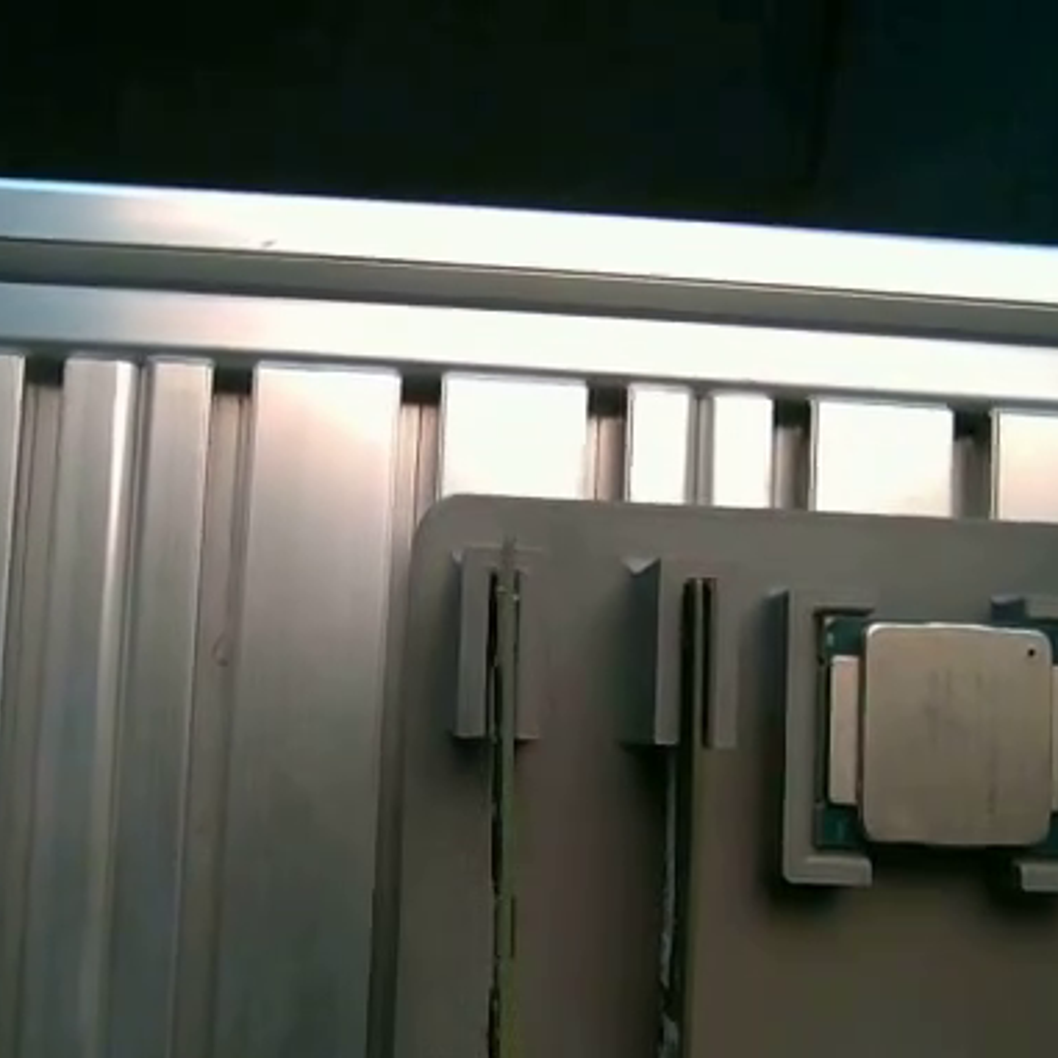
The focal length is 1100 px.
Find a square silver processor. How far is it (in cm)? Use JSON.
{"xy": [956, 695], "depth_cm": 21.1}
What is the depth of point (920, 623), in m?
0.213
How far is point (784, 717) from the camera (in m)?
0.216
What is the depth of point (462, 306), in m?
0.236
